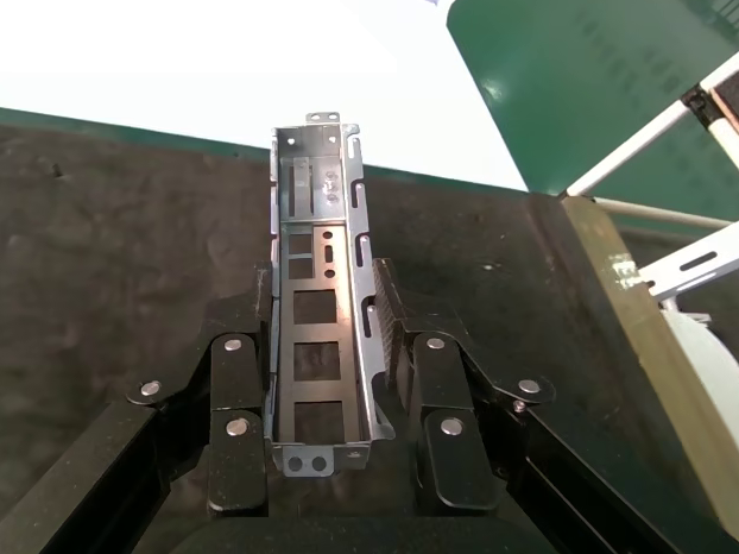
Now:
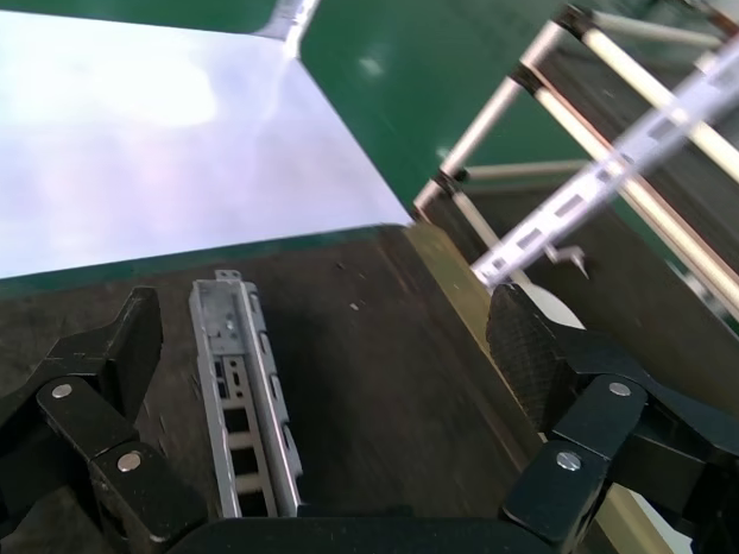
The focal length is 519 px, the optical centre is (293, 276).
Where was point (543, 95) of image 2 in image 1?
[719, 127]
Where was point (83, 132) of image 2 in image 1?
[210, 34]
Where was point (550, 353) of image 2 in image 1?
on the gripper
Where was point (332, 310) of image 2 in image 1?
[462, 264]
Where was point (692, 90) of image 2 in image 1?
out of view
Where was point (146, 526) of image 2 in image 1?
on the gripper
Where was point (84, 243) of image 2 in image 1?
hidden
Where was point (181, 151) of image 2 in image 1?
[306, 82]
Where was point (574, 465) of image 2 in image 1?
on the gripper
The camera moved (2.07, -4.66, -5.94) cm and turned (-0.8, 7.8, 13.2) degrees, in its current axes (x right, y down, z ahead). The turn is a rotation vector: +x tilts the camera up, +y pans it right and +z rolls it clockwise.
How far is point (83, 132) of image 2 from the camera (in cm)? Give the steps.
Match in image 1: (210, 34)
Lens distortion: small
Corrected for the turn = (210, 34) rotated by (0.8, -7.8, -13.2) degrees = (78, 50)
Shift in y = 50 - 132 = -82 px
Pixels from centre = 50 - 276 = -226 px
Depth = (focal length * move down - pixels from centre * move ahead) / shift = (519 * (-4.66) - (-226) * (-5.94)) / (-82) = (-2418.54 - 1342.44) / (-82) = -3760.98 / (-82) = 45.9 cm
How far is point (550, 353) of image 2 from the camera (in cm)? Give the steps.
Match in image 1: it moves with the camera, so can't triangulate
Depth by eye ~ 12.2 cm
